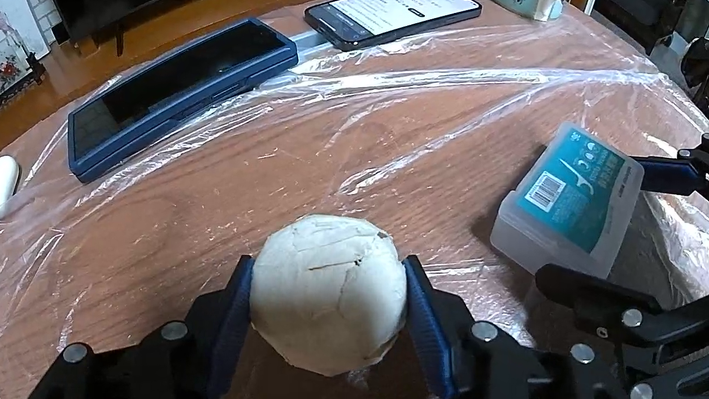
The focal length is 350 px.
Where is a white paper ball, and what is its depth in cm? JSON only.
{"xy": [329, 279], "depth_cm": 9.9}
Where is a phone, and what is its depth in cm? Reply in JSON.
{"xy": [385, 14], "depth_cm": 23.7}
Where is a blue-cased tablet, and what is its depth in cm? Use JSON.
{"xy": [222, 65], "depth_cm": 19.5}
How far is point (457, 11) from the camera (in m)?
0.241
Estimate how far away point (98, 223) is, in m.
0.154
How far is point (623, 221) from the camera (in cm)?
10.3
